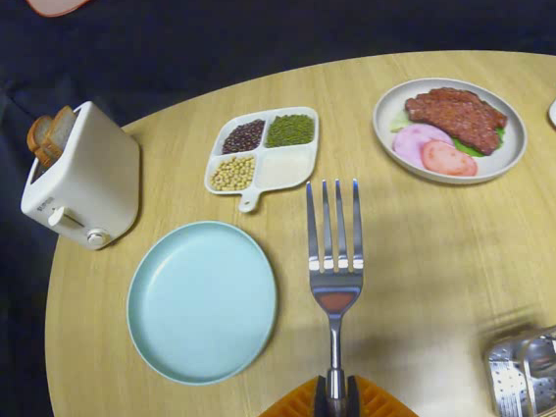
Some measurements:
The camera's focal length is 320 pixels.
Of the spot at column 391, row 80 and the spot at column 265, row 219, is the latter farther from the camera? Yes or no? no
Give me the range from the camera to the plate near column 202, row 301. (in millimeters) ~353 millimeters
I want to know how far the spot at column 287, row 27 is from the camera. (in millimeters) ~546 millimeters
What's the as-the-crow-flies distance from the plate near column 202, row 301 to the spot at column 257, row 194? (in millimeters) ~159 millimeters
